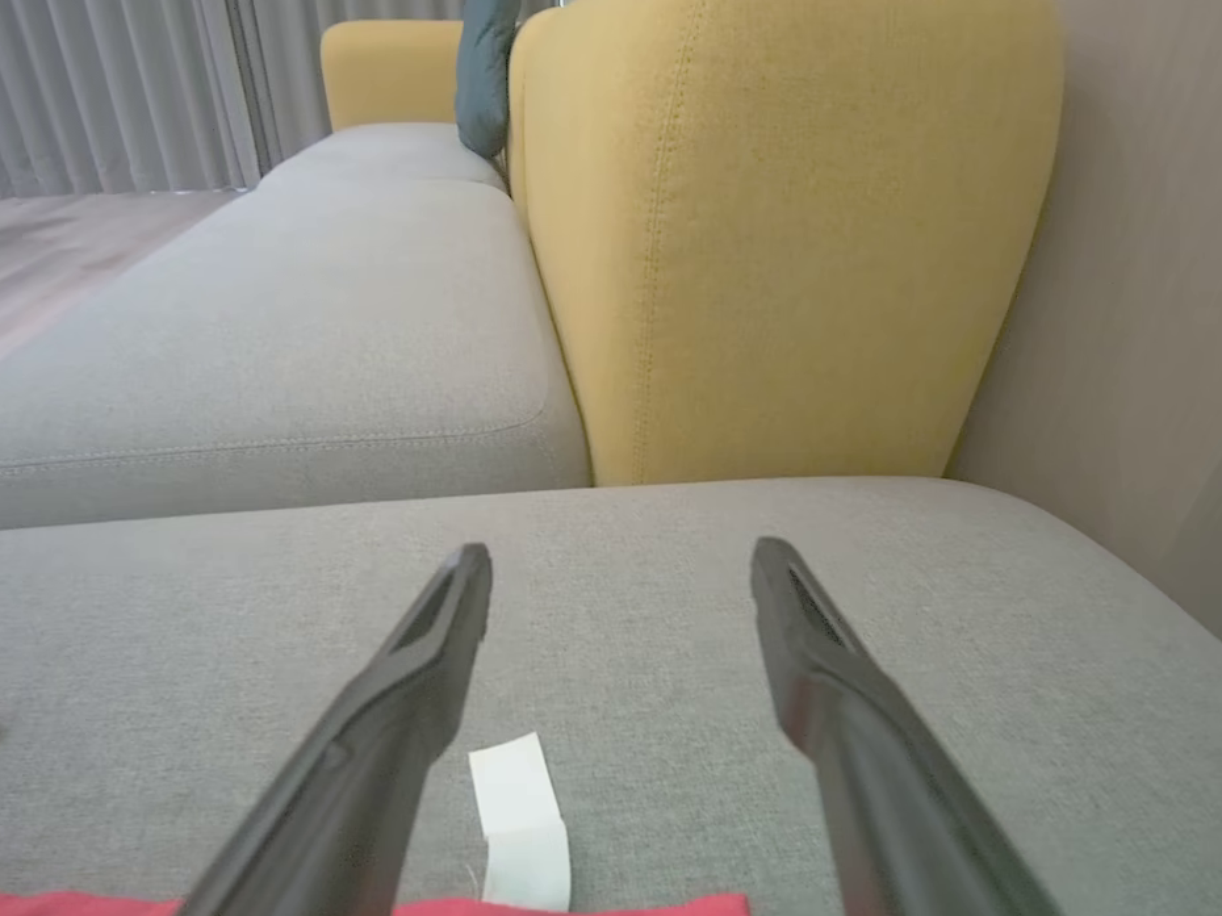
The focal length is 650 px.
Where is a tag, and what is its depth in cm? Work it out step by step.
Location: (520, 804)
Edges: (481, 828), (562, 820)
Apparent span = √((562 − 481)² + (828 − 820)²) = 81 px
Actual span ≈ 2.6 cm
Depth = focal length × actual span ÷ apparent span = 650 × 2.6 ÷ 81 = 20.9 cm
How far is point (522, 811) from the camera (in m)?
0.213
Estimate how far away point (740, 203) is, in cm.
40.2
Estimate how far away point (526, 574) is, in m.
0.319
